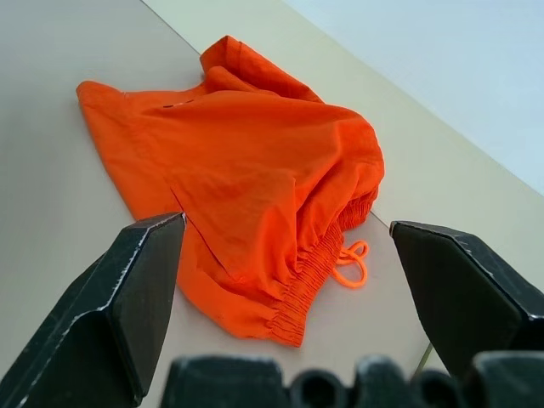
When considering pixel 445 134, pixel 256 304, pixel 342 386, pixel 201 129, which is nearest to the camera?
pixel 342 386

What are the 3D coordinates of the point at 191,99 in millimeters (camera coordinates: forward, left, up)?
(366, 84, 115)

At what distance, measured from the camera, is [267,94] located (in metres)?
0.347

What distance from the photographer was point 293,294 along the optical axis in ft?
0.824

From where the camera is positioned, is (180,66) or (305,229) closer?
(305,229)

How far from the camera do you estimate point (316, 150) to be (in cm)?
30.3

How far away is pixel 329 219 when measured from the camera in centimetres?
27.6

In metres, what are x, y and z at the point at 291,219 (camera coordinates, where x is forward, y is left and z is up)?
(0.260, -0.019, -0.013)

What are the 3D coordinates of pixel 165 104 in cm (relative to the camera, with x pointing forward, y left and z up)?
(34.7, 10.7, 10.3)

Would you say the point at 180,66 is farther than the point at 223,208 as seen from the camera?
Yes

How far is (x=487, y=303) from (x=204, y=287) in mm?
204

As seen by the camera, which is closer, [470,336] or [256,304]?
[470,336]

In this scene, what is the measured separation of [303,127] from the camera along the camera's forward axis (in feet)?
1.077

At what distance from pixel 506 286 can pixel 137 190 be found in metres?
0.277

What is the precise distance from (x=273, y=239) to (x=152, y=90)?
0.225m

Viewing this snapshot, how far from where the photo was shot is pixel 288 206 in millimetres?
261

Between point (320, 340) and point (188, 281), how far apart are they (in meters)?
0.113

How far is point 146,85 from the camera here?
372 mm

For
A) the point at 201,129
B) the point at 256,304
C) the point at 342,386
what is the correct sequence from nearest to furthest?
the point at 342,386
the point at 256,304
the point at 201,129

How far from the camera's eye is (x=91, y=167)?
0.296m

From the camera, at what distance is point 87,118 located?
0.308 m

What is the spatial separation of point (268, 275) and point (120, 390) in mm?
190

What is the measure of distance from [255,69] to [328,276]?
0.236m
